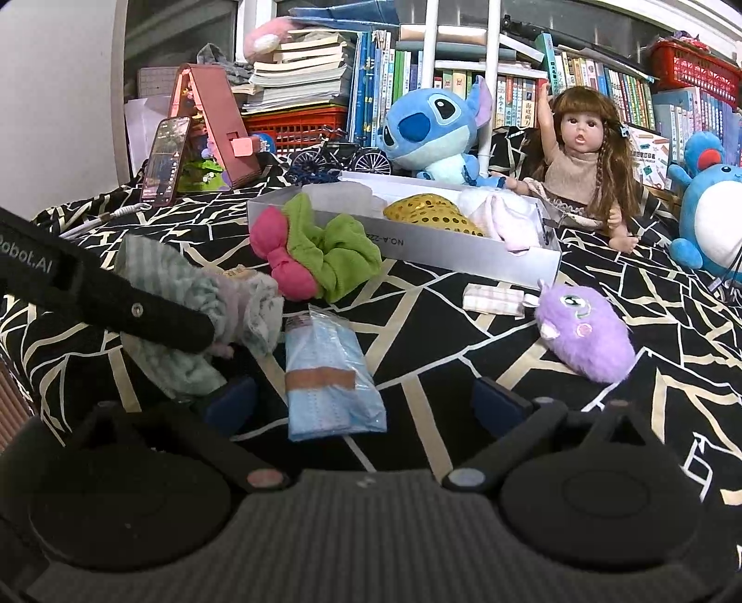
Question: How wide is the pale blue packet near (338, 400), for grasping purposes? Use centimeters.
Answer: 3.9 cm

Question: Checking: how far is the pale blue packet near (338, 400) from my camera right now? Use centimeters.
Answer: 14.3 cm

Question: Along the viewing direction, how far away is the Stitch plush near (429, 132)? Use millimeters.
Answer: 439 mm

